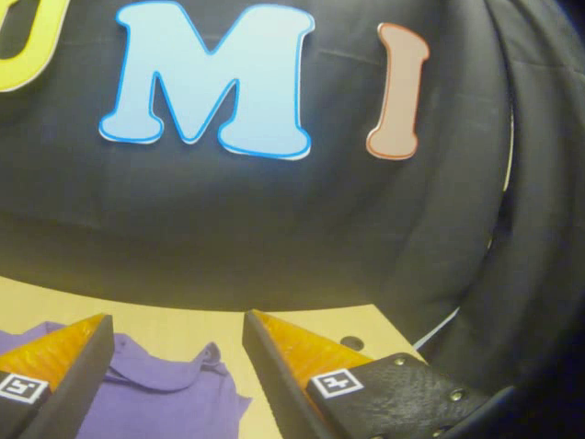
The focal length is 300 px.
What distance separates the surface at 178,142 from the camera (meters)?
0.410
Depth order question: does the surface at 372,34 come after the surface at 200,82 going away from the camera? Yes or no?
yes
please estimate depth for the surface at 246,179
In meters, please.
0.463
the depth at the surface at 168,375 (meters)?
0.333
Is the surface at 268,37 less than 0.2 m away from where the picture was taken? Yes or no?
no
